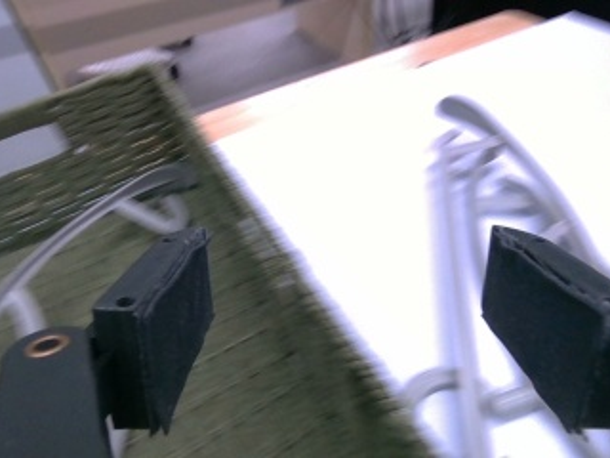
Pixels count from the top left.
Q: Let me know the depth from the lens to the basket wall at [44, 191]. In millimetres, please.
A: ~333 millimetres.
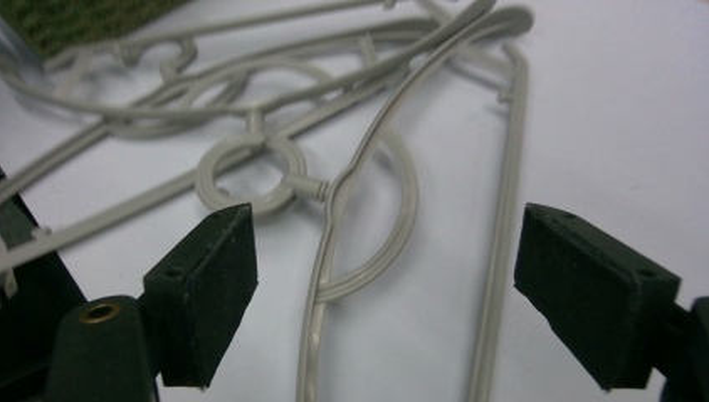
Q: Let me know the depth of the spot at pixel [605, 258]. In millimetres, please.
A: ~71 millimetres.
